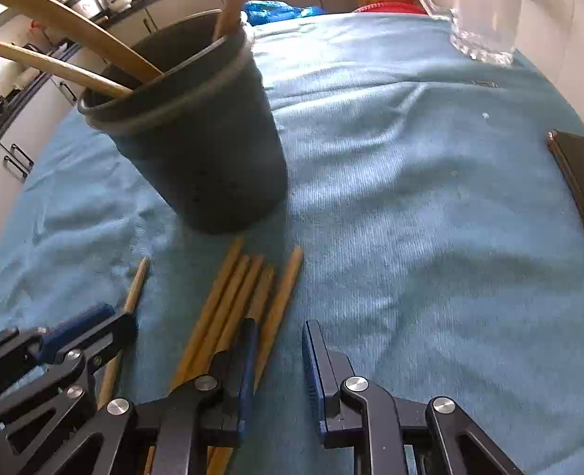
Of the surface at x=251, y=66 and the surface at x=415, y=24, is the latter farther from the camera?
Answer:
Yes
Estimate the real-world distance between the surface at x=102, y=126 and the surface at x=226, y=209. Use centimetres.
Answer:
Approximately 7.4 cm
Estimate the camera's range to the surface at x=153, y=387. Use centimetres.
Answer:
Approximately 12.6 cm
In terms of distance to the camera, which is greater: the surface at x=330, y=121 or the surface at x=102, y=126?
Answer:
The surface at x=330, y=121
